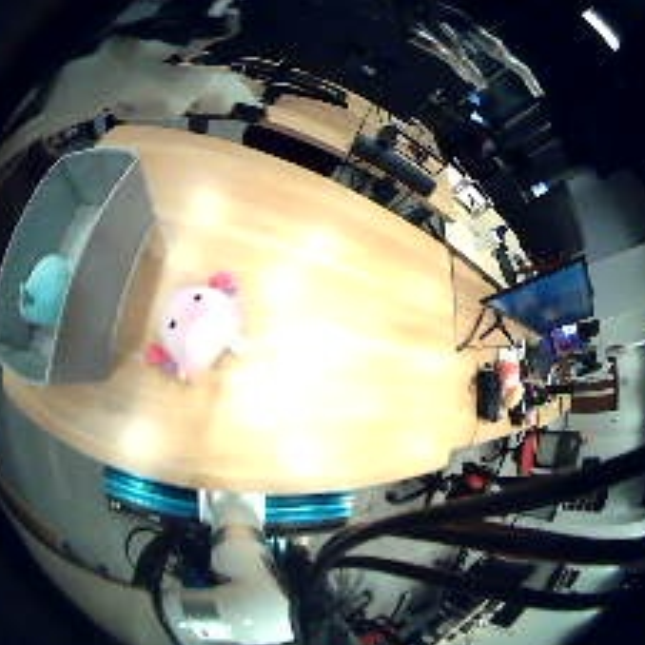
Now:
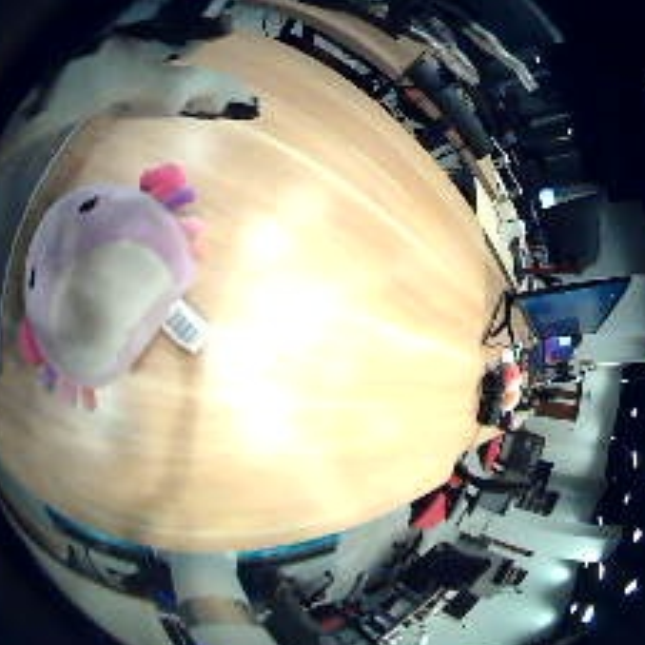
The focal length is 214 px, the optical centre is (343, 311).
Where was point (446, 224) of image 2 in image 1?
[402, 259]
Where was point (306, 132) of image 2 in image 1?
[287, 229]
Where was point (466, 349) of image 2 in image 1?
[444, 353]
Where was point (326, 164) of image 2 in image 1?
[302, 247]
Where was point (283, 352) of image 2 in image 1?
[289, 356]
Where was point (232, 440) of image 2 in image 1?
[263, 406]
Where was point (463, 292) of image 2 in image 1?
[427, 307]
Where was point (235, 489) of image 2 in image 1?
[263, 439]
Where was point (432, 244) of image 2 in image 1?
[388, 277]
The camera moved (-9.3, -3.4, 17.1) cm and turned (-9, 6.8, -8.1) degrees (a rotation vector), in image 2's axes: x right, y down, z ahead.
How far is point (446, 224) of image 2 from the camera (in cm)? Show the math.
Match in image 1: (402, 259)
Lens distortion: too large to triangulate
Estimated depth ≈ 41.0 cm
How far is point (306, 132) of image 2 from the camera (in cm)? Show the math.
Match in image 1: (287, 229)
Lens distortion: too large to triangulate
Estimated depth ≈ 22.1 cm
